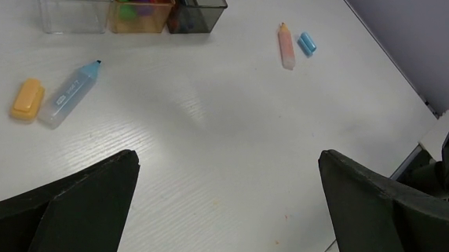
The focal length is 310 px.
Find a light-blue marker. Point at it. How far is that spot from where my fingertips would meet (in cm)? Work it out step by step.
Where the fingertips would meet: at (227, 155), depth ≈ 14.9 cm
Light-blue marker: at (66, 98), depth ≈ 35.1 cm
Ahead = object depth − fingertip depth = 35.1 − 14.9 = 20.2 cm
Right of the fingertips ≈ -19.4 cm
Down from the fingertips ≈ -4.3 cm
Distance = √(ahead² + right² + down²) = √(20.2² + (-19.4)² + (-4.3)²) = 28.3 cm
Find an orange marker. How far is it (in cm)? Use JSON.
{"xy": [283, 34], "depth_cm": 58.3}
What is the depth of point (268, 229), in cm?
40.4
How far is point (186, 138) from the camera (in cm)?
40.9
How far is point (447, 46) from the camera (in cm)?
69.8
